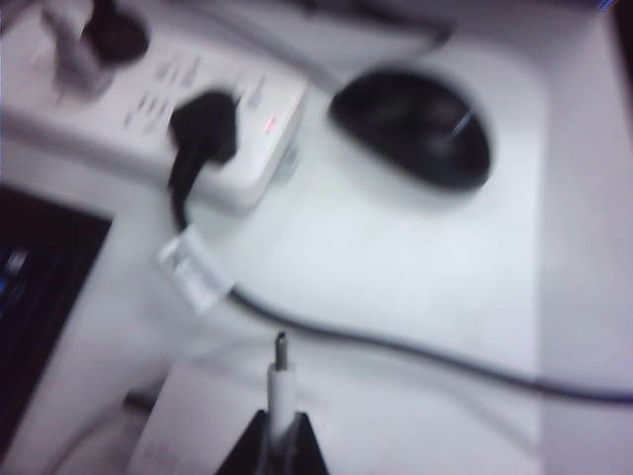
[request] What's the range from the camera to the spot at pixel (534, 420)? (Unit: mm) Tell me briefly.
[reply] Somewhere near 220mm.
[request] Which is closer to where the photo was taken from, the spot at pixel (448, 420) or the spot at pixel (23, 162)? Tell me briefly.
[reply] The spot at pixel (448, 420), I think.
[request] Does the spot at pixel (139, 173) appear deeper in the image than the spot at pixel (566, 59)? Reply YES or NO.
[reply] NO
